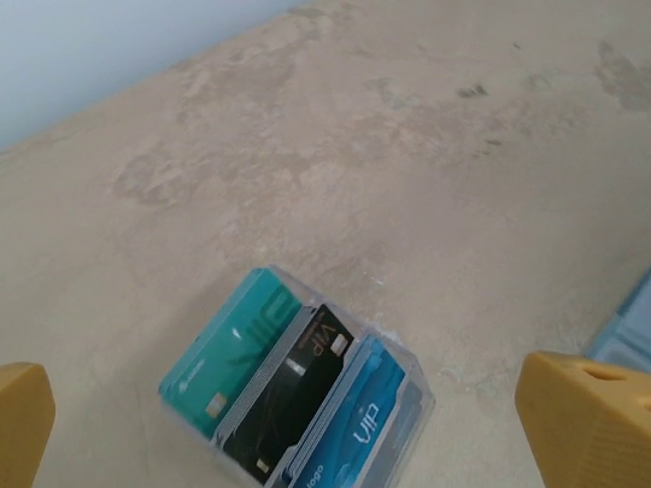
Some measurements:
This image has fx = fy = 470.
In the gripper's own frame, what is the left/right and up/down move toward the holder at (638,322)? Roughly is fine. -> It's 23 cm right and 13 cm down.
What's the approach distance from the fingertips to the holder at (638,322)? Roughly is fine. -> 17 cm.
